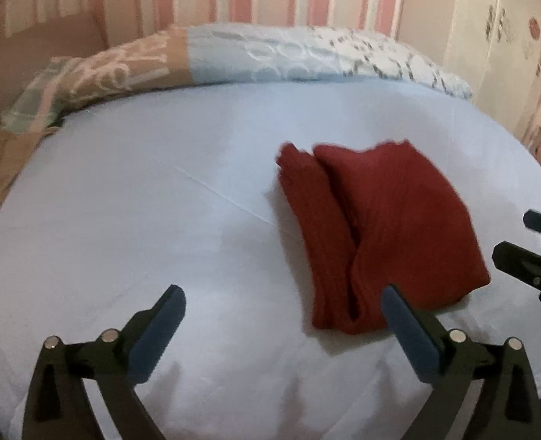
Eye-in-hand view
**Question:** does the surface at 126,313 sit further than 380 mm away from the lens
Return a boolean.
**Answer:** false

**Question:** Determine whether the red knit garment at pixel 383,231 is positioned farther from the camera than the bed at pixel 144,212. Return a boolean.
**Answer:** false

**Question:** Report the depth value at the surface at 391,401. In mm, please. Leave out the unit.
**Answer:** 160

**Question:** How far away does the surface at 470,313 sit from the point where this was shot? In mm, please. Leave out the unit.
**Answer:** 207

**Question:** How far away does the surface at 368,19 sit from the point where this was shot? In mm, please. Leave out the unit.
**Answer:** 1201

**Question:** Check which of the surface at 280,109 and the surface at 203,274 is farther from the camera.
**Answer:** surface at 280,109

